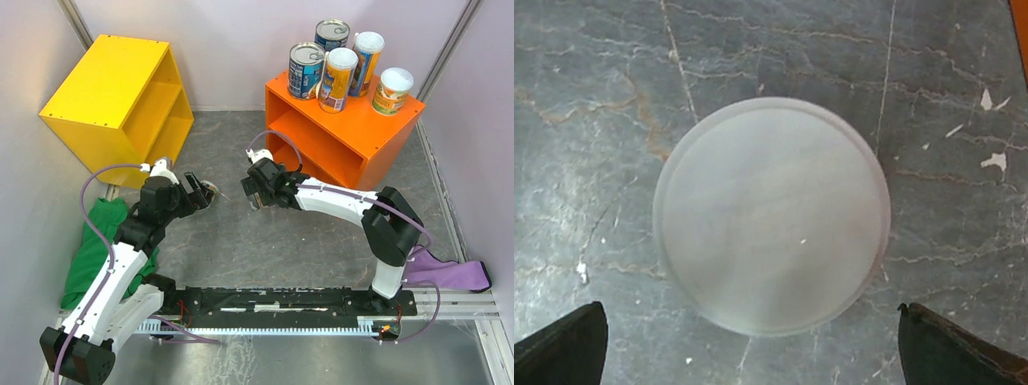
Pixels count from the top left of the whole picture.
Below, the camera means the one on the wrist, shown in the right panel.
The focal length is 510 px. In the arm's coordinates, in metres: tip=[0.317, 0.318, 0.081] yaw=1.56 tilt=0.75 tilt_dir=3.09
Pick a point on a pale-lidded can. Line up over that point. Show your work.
Pale-lidded can: at (772, 214)
Going straight down, the gripper lands at: (751, 321)
Offset right in the picture ≈ 0.006 m
Offset up in the picture ≈ 0.031 m
Picture right, in the arm's axes = (cos(yaw), sin(yaw)) = (cos(1.56), sin(1.56)) = (0.011, 1.000)
Picture up, in the arm's axes = (-sin(yaw), cos(yaw)) = (-1.000, 0.011)
Move = offset right · picture right + offset up · picture up = 0.006 · (0.011, 1.000) + 0.031 · (-1.000, 0.011) = (-0.031, 0.006) m
Goal = tip + move = (0.317, 0.318) + (-0.031, 0.006) = (0.286, 0.324) m
Distance to move = √((-0.031)² + 0.006²) = 0.032 m
Lined up before moving (within 0.02 m)? 0.032 ≥ 0.02, so no
